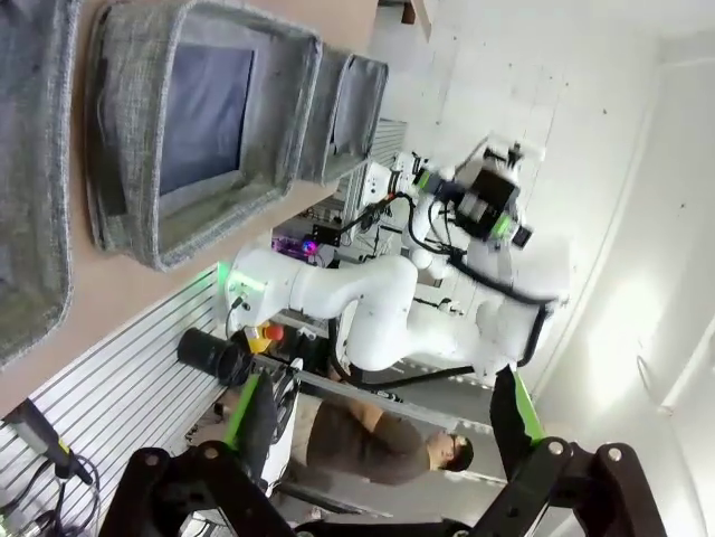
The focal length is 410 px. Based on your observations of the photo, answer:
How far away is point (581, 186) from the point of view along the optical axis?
318.9 cm

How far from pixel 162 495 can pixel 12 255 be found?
23.6cm

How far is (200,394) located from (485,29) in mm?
3404

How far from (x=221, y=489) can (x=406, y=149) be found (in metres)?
3.60

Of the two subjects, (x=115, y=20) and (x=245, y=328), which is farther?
(x=245, y=328)

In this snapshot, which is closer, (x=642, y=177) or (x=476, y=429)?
(x=642, y=177)

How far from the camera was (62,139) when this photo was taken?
171 mm

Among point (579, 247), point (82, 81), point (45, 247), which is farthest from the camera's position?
point (579, 247)

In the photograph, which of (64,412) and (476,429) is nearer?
(64,412)

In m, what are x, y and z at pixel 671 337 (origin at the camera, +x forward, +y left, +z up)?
(1.900, -1.852, -0.372)

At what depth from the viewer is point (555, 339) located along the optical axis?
377.5 cm

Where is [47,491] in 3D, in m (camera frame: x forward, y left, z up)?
(0.400, 0.465, -0.319)

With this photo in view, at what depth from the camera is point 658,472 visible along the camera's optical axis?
1.63 metres

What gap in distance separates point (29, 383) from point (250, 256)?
24.94 inches

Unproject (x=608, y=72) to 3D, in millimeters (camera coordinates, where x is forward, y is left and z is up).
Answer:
(2717, -2116, 1743)

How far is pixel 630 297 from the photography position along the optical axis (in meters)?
2.61

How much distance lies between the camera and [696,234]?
1840mm

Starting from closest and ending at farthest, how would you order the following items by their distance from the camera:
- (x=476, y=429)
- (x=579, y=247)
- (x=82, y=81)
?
(x=82, y=81), (x=579, y=247), (x=476, y=429)

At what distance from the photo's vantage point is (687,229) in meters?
1.96

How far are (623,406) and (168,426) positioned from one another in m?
2.71

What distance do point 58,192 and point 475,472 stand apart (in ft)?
12.11

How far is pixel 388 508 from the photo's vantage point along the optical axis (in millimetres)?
2830

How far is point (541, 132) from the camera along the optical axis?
3.12m
